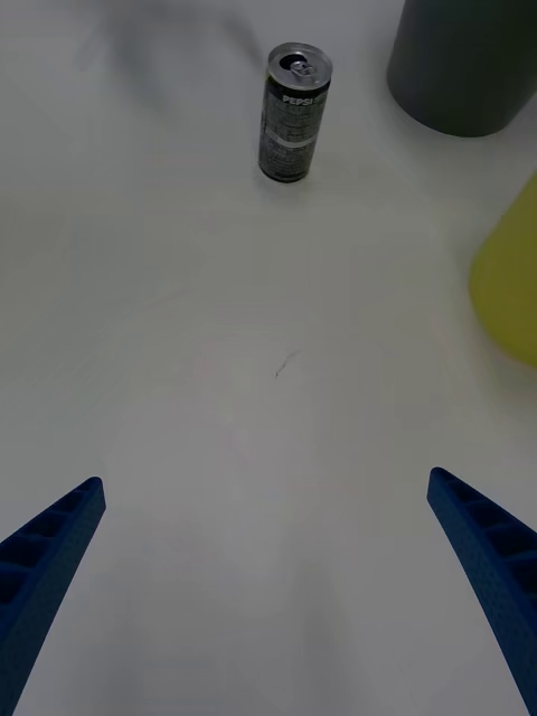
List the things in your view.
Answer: Pepsi can, dark grey rounded object, yellow rounded object, blue gripper fingers, pale surface
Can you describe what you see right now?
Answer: I see a pale, smooth surface with a slim dark drink can near the top, a dark grey rounded object and a yellow one partly in view on the right, and my two blue gripper fingers at the bottom.
Tell me how far into the scene the can at pixel (293, 113) sits, measured from the camera.
Answer: around 35 cm
What's the straight distance from the can at pixel (293, 113) over to point (314, 407)?
Answer: around 23 cm
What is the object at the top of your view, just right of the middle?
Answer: It's a slim black Pepsi can.
